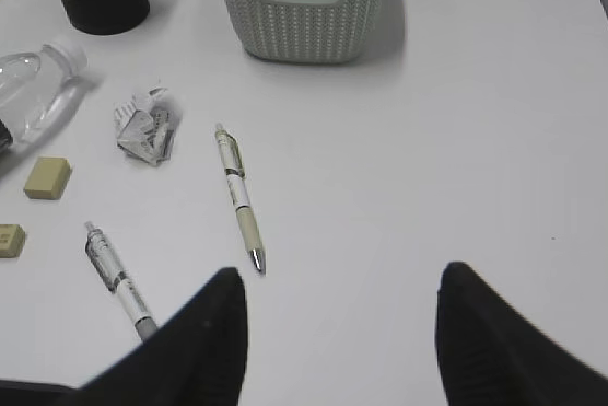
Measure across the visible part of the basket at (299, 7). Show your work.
True span ≈ 13.1 cm
Edge pixels: (228, 8), (378, 8)
Apparent span = 378 − 228 = 150 px
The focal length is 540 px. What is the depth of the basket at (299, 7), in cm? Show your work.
Depth = focal length × true span / apparent span = 540 × 13.1 / 150 = 47.2 cm
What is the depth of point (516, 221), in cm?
42.0
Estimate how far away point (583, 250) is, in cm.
40.8
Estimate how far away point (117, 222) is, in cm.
39.7
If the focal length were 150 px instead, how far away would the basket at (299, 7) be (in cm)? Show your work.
Depth = focal length × true span / apparent span = 150 × 13.1 / 150 = 13.1 cm
